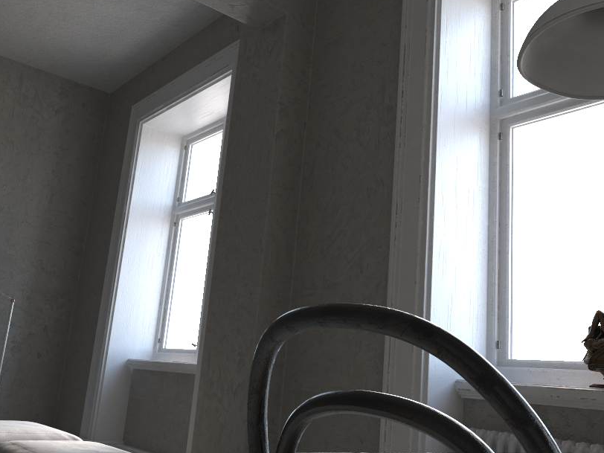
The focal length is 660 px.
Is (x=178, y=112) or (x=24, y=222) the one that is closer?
(x=178, y=112)

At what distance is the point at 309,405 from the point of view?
70 centimetres

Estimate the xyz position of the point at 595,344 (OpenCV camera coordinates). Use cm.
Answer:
(101, 41, 227)

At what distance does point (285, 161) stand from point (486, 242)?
1.12 m

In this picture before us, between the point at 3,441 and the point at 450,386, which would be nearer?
the point at 450,386

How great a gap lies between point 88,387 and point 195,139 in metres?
2.12

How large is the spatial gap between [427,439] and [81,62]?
4423 millimetres

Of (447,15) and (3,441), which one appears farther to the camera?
(3,441)

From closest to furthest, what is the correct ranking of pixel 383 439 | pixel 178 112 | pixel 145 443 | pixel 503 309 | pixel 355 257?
pixel 383 439, pixel 503 309, pixel 355 257, pixel 145 443, pixel 178 112

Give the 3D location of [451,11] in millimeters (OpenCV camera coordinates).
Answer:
(672, -969, 2956)

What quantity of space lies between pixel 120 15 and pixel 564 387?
392cm

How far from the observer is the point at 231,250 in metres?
3.49

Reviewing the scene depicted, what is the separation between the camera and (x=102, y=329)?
16.5ft

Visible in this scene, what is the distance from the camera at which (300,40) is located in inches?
142

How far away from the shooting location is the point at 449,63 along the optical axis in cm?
290

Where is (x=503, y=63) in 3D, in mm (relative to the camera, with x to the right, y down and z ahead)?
(947, -764, 3081)

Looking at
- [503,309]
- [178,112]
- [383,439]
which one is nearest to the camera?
[383,439]

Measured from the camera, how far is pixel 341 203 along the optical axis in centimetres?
318

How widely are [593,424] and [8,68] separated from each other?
17.2 feet

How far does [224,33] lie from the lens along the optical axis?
4.55 metres

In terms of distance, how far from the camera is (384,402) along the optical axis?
623 millimetres

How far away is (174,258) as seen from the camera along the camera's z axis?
5.29 meters

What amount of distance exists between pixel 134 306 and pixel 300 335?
229 centimetres
